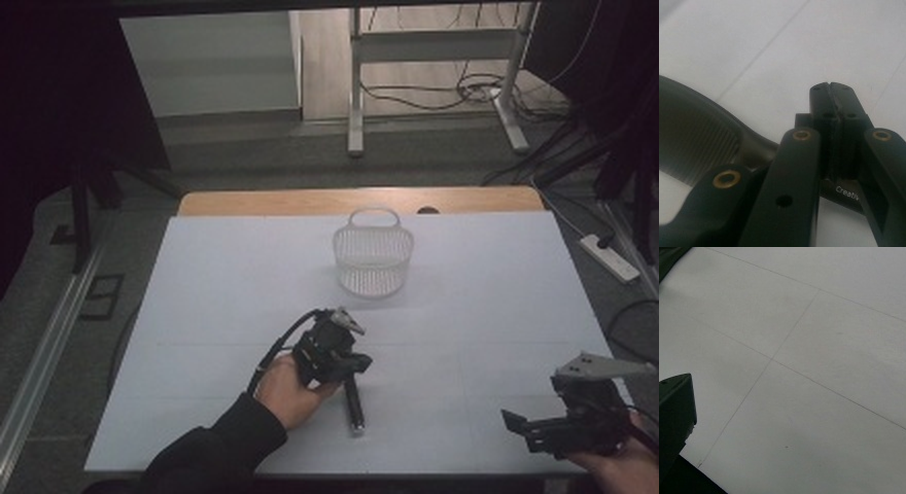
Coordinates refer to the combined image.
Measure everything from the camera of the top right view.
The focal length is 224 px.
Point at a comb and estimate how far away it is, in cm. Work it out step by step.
Location: (673, 123)
Edge pixels: (660, 170), (696, 93)
Apparent size = sqrt((696 - 660)^2 + (170 - 93)^2) = 85 px
Physical size: about 5.1 cm
Distance = focal length * physical size / apparent size = 224 * 5.1 / 85 = 13.4 cm
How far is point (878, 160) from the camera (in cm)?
6.9
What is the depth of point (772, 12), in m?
0.173
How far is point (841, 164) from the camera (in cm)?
8.8
